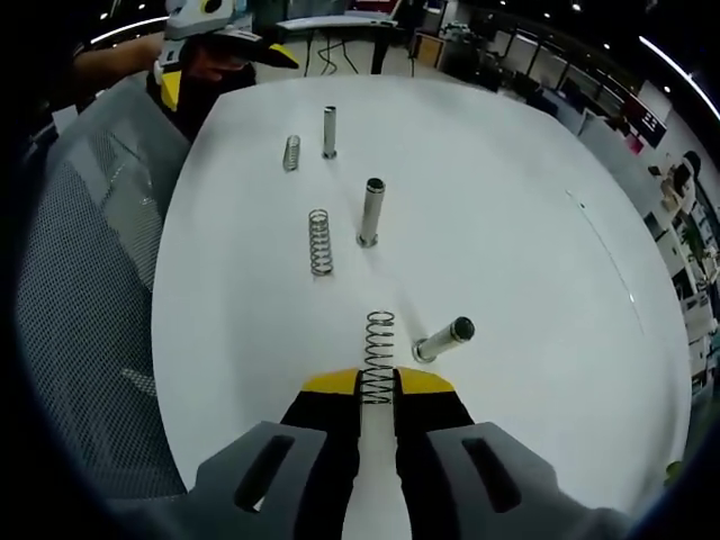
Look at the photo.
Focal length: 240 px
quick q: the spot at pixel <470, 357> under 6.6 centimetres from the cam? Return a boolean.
False
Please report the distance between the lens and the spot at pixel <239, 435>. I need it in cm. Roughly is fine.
Maybe 10 centimetres.
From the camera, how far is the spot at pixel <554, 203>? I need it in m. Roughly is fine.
I'd estimate 0.26 metres.
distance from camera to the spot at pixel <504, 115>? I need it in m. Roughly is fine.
Roughly 0.44 metres.
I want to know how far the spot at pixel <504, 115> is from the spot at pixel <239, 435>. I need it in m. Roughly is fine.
About 0.72 metres.
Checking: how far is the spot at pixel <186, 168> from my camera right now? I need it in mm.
Close to 218 millimetres.
